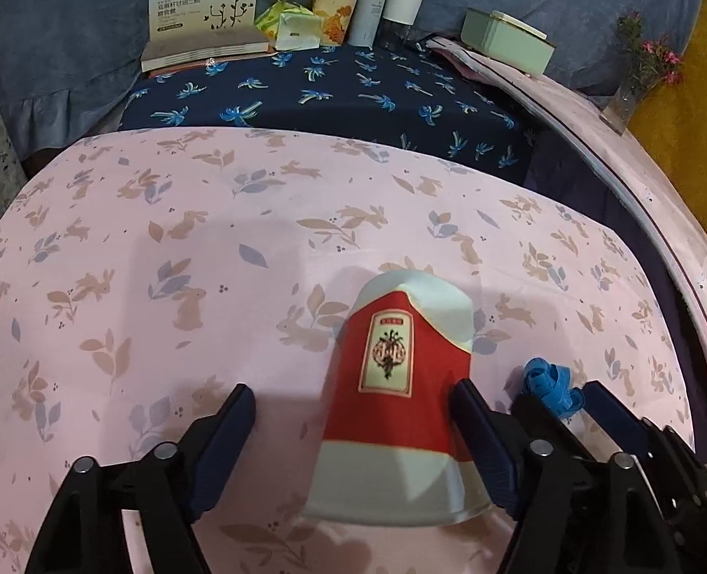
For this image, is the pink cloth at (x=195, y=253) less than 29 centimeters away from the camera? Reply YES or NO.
YES
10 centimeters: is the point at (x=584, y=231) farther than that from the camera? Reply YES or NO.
YES
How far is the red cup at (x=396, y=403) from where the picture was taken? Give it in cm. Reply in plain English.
9.8 centimeters, roughly.
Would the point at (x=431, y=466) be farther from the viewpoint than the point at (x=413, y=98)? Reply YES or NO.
NO
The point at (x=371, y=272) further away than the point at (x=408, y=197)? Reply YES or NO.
NO
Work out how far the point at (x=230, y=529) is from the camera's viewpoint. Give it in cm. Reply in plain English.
Around 8.5 centimeters.
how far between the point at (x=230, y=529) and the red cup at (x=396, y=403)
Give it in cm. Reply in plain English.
roughly 8.0 centimeters
